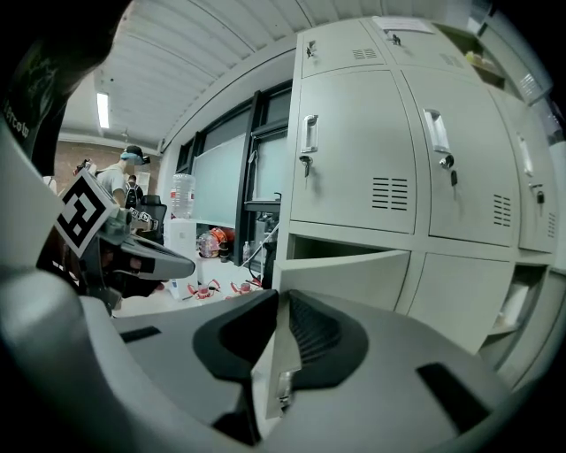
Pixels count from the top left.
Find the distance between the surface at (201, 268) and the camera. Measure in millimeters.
That's 1397 mm.
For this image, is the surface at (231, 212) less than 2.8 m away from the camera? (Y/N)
Y
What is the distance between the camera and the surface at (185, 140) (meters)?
Maybe 2.483 m.
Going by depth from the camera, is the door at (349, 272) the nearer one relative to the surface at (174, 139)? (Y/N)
Y
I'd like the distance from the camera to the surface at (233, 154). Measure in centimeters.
Depth: 161.6 cm.
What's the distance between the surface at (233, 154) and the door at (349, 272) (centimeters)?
It's about 192.1 cm.
